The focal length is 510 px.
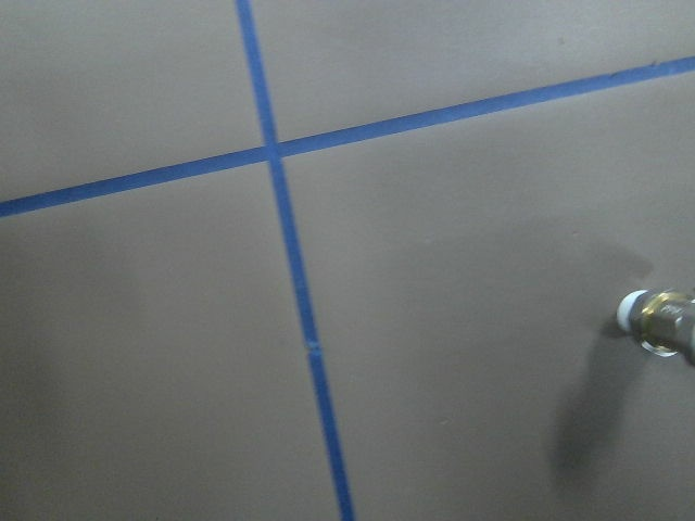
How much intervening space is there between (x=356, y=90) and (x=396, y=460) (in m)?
0.251

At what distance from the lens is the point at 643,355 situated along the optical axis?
0.346 meters

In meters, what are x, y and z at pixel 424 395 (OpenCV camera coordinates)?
(0.052, 0.090, 0.343)

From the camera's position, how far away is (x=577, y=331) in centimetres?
34.4

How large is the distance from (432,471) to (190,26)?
0.340 m

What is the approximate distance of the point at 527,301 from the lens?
0.343 metres

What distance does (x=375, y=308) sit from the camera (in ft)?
1.118

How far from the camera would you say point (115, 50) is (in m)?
0.333

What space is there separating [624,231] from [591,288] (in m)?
0.045

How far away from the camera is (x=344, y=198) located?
0.339 m

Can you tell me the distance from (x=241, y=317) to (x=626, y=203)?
27.2 centimetres

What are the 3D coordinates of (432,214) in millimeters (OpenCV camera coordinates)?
(57, -33, 340)

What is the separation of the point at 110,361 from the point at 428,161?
0.252 meters

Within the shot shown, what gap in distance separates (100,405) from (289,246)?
16.5 cm

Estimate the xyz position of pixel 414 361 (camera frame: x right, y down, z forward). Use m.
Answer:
(0.045, 0.067, 0.342)

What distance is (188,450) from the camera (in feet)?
1.113

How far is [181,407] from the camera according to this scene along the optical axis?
1.111 feet

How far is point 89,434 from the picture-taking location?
0.337 metres
